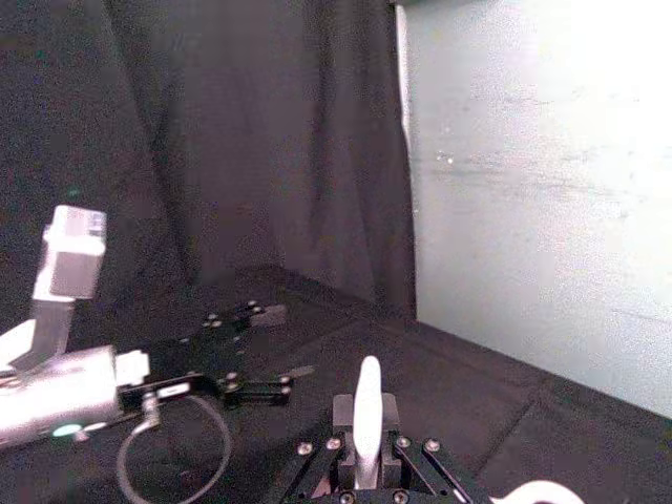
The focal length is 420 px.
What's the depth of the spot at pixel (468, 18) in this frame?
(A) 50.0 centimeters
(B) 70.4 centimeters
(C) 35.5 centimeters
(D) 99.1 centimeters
(B) 70.4 centimeters

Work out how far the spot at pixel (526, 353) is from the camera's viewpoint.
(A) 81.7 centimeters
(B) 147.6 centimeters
(A) 81.7 centimeters

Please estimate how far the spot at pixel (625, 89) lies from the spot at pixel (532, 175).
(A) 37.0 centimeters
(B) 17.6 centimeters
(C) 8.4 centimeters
(B) 17.6 centimeters

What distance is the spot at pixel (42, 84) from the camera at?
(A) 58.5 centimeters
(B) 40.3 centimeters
(A) 58.5 centimeters

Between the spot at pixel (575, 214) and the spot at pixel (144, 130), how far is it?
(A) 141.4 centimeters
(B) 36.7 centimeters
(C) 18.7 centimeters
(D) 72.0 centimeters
(D) 72.0 centimeters

